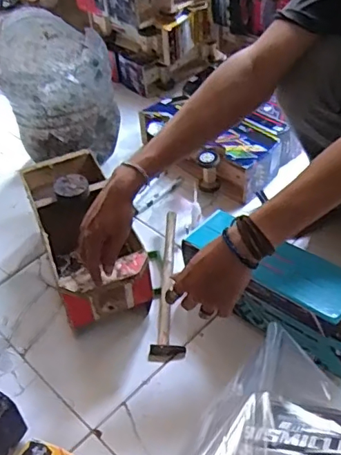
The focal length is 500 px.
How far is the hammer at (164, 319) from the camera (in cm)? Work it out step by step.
Opposite edges: (175, 213), (156, 362)
True span parallel to the image plane ≈ 30.1 cm
Apparent span = √((175 − 156)² + (362 − 213)²) = 150 px
Distance from the camera = focal length × true span / apparent span = 500 × 30.1 / 150 = 100.3 cm
